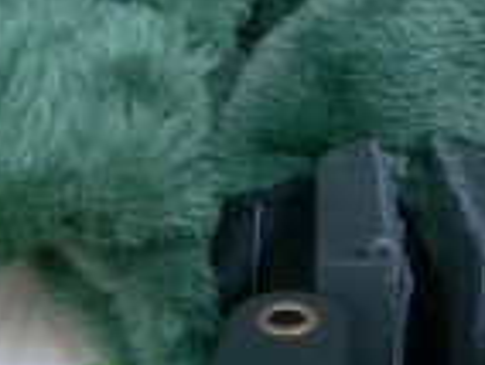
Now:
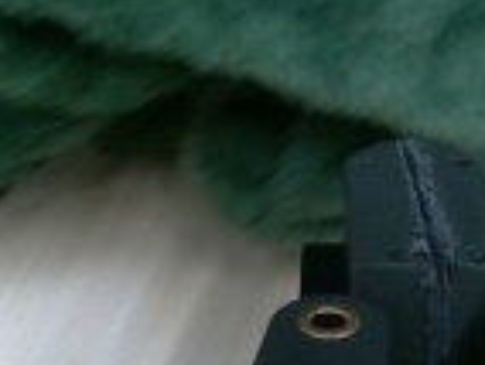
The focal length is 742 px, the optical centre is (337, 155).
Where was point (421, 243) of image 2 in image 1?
on the gripper
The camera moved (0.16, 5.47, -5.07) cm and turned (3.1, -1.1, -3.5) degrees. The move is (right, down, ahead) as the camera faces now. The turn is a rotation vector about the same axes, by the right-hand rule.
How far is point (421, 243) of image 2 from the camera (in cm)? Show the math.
Same point in image 1: it moves with the camera, so can't triangulate
Depth by eye ≈ 8.2 cm
